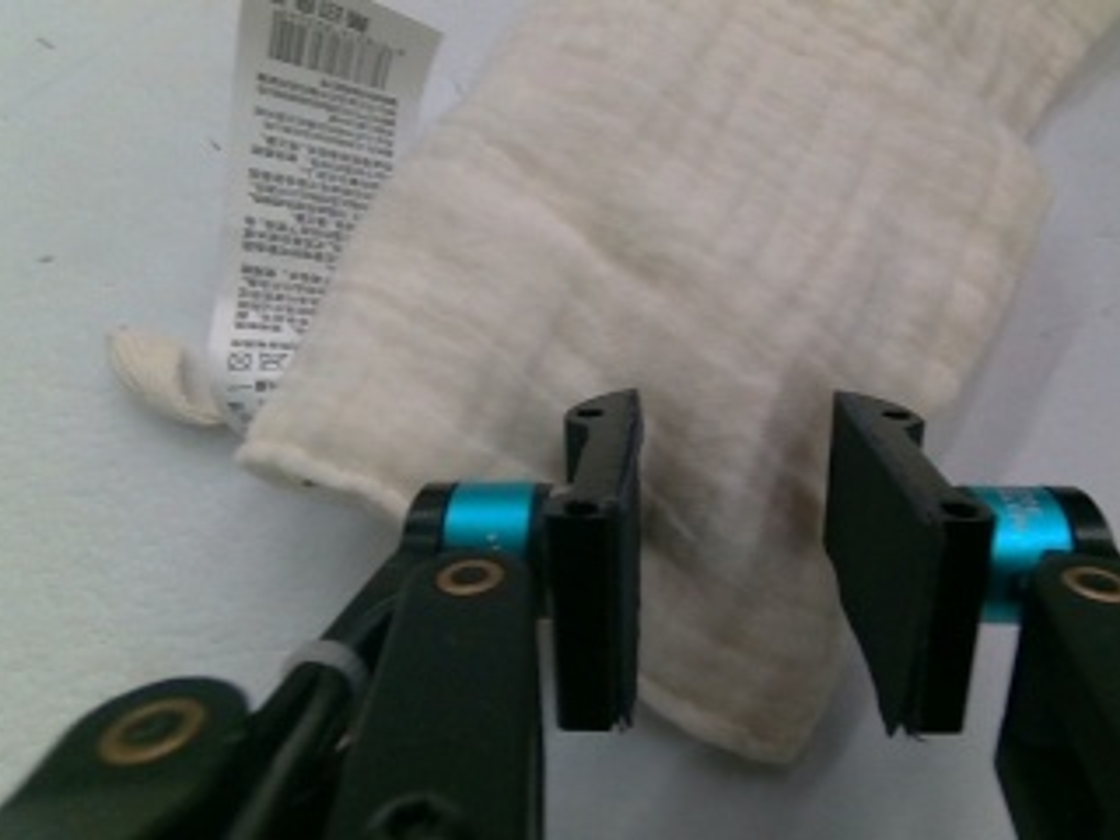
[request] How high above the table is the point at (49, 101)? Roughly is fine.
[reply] 0.00 m.
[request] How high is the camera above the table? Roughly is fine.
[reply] 0.12 m.
